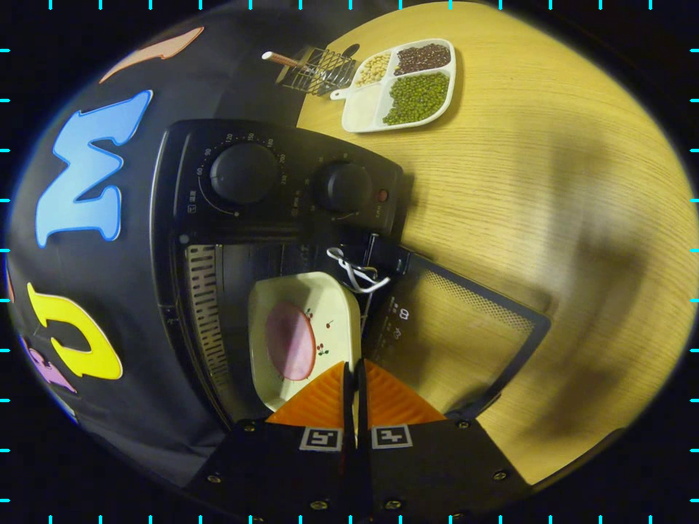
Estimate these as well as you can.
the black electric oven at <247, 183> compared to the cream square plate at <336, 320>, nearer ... black electric oven
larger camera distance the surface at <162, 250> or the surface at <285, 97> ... surface at <285, 97>
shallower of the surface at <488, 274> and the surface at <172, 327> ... surface at <172, 327>
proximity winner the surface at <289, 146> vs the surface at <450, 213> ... surface at <289, 146>
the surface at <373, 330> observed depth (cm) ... 17.6
